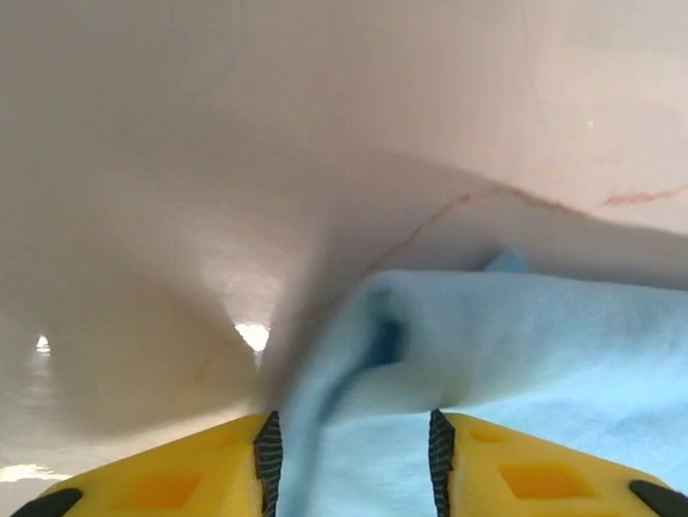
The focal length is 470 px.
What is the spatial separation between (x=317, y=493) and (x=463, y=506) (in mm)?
51

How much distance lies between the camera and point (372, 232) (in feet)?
0.298

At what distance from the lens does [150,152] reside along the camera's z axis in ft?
0.225

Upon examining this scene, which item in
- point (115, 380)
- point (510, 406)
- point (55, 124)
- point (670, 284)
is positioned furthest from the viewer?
point (670, 284)

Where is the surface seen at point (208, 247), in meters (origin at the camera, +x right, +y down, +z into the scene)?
(-0.023, -0.002, 0.079)

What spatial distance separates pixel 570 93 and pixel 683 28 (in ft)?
0.097

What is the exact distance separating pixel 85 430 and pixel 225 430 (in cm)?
2.8

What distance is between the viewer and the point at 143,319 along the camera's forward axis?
81 millimetres

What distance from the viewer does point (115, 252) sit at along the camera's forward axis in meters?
0.073

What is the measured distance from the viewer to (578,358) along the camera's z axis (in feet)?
0.369

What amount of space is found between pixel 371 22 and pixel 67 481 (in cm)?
8.1

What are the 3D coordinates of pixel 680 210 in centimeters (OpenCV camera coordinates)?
(9.3, -1.3, 12.9)

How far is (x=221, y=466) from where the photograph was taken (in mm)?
70

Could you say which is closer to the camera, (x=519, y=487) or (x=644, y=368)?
(x=519, y=487)

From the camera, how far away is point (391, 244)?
94mm

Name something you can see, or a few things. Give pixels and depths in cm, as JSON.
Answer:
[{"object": "blue tee", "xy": [561, 382], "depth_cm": 11.5}]

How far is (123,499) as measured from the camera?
0.062 metres

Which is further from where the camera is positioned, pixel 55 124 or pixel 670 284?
pixel 670 284
